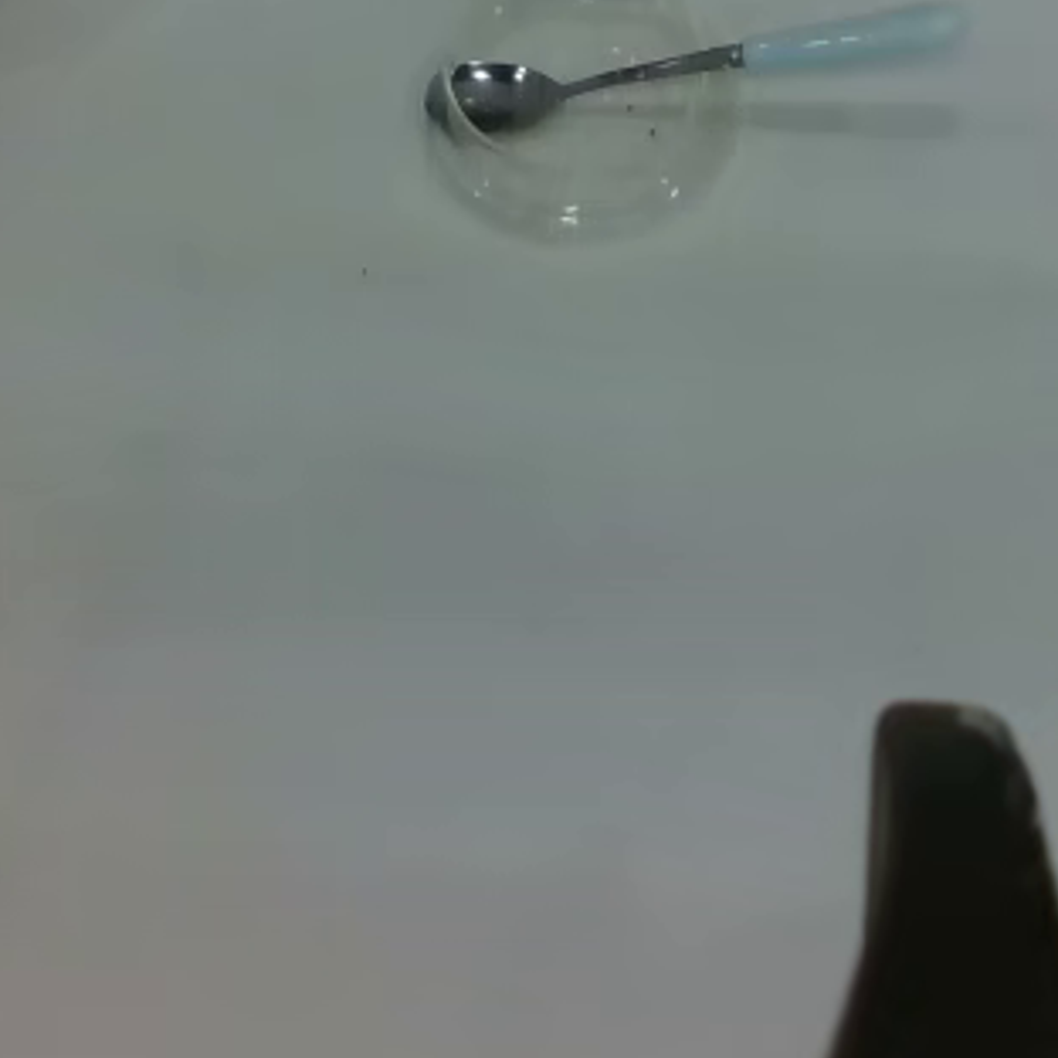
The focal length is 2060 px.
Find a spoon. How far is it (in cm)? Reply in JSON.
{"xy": [506, 96], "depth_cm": 57.6}
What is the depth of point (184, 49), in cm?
59.0
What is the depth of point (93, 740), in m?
0.48
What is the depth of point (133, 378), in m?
0.53
